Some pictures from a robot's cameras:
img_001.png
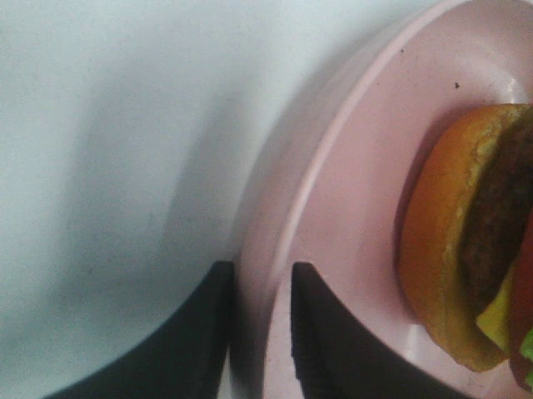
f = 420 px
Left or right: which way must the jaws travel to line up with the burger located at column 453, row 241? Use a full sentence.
Compared with the jaws, the burger located at column 453, row 241 is off to the right.

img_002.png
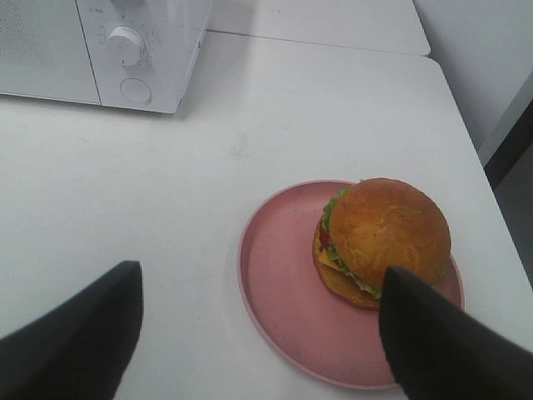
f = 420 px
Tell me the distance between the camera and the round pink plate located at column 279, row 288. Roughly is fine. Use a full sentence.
The picture puts the round pink plate located at column 279, row 288 at a depth of 374 mm.

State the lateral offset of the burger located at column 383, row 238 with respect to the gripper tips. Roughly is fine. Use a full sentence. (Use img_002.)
In the left-right direction, the burger located at column 383, row 238 is displaced from the claw by 93 mm to the right.

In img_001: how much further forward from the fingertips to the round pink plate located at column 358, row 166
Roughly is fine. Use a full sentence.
Depth-wise, along the approach, the round pink plate located at column 358, row 166 lies in front of the fingers by 27 mm.

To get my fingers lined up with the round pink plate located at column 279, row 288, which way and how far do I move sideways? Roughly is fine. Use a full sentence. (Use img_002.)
I need to move sideways to line up with the round pink plate located at column 279, row 288, and the move is 16 mm to the right.

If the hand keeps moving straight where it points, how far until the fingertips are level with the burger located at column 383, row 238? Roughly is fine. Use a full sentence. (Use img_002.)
Counting only the direction the gripper points, the burger located at column 383, row 238 is ahead of the jaw tips by 180 mm.

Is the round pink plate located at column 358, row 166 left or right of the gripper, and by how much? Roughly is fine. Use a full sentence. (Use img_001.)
The lateral offset of the round pink plate located at column 358, row 166 from the gripper fingertips is 30 mm to the right.

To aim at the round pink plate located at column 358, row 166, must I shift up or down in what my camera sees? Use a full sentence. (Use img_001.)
In the wrist camera image, pointing straight at the round pink plate located at column 358, row 166 requires the gripper to move up.

